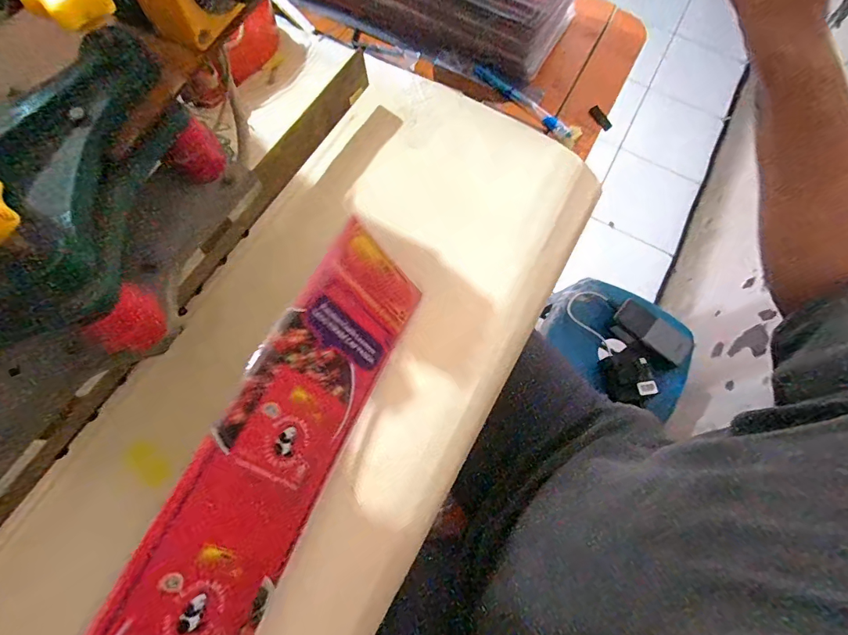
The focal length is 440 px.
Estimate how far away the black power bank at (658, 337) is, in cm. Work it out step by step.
Edge pixels: (618, 310), (690, 358)
Real size across the view: about 14.7 cm
Size in the image = sqrt((690 - 618)^2 + (358 - 310)^2) = 87 px
Depth = focal length * real size / size in the image = 440 * 14.7 / 87 = 74.3 cm
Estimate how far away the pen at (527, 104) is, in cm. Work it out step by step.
Edge pixels: (473, 68), (575, 140)
Real size across the view: about 13.5 cm
Size in the image = sqrt((575 - 473)^2 + (140 - 68)^2) = 125 px
Depth = focal length * real size / size in the image = 440 * 13.5 / 125 = 47.5 cm
